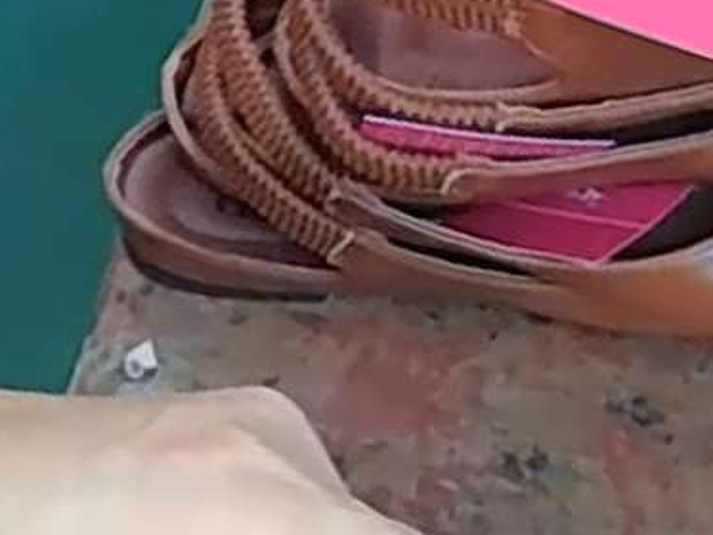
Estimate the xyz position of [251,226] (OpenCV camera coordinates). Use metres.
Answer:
(-0.031, -0.012, 0.411)

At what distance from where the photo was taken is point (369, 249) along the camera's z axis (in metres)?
0.366

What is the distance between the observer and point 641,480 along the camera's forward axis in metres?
0.387

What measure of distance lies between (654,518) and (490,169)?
4.67 inches

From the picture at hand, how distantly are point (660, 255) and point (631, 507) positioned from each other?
0.074 metres

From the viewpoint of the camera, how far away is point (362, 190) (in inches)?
13.77

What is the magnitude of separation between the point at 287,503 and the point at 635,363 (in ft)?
0.731

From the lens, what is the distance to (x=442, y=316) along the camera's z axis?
41.2 centimetres

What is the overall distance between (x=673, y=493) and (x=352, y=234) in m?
0.115

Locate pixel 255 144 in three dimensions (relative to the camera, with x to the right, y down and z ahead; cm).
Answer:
(-2.6, -3.2, 36.4)

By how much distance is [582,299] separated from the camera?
0.377m

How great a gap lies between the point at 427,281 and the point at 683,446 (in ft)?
0.285

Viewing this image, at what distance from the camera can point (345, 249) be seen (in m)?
0.366

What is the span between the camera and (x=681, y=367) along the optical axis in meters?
0.405

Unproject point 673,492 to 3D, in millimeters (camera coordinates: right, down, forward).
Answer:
(87, 61, 386)

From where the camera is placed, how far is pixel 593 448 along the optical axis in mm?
392

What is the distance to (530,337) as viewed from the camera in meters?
0.411
